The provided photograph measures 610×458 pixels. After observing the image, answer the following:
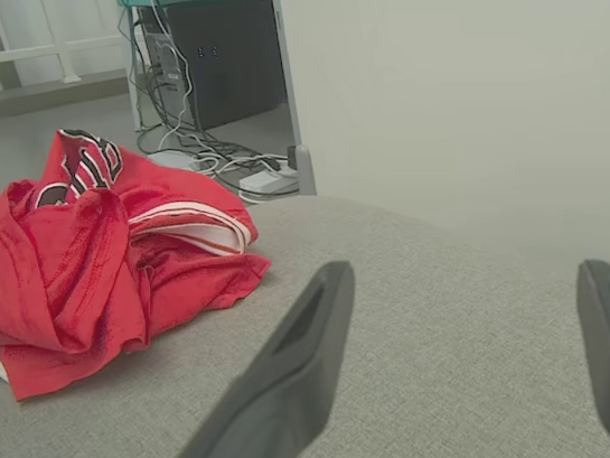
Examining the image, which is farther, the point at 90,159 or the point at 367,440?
the point at 90,159

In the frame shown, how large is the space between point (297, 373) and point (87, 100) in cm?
330.0

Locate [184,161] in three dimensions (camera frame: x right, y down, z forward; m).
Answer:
(-0.387, -0.225, 2.013)

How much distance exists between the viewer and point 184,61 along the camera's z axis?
7.182 ft

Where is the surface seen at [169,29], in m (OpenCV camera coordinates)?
(-0.464, -0.708, 2.144)

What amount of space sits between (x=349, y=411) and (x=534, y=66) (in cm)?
58.3

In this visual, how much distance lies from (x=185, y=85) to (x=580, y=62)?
1.781 meters

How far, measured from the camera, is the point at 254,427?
76 millimetres

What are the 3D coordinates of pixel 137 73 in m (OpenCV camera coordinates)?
(-0.624, -0.600, 2.356)

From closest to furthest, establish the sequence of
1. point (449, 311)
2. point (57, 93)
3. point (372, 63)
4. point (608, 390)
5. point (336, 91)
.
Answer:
1. point (608, 390)
2. point (449, 311)
3. point (372, 63)
4. point (336, 91)
5. point (57, 93)

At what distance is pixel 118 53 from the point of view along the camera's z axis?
3175 millimetres

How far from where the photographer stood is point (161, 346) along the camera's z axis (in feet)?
1.356

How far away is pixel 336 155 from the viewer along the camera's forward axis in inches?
46.16

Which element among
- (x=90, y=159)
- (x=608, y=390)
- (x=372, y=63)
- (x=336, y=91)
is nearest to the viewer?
(x=608, y=390)

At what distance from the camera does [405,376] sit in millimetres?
333

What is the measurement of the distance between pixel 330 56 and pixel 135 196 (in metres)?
0.690

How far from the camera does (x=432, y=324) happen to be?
38.1cm

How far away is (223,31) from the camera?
226.9cm

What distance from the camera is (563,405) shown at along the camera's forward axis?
28.7 cm

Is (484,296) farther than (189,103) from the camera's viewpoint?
No

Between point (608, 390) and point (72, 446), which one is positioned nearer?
point (608, 390)

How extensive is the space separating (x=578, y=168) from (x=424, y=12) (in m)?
0.343

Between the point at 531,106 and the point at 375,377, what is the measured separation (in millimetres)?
548
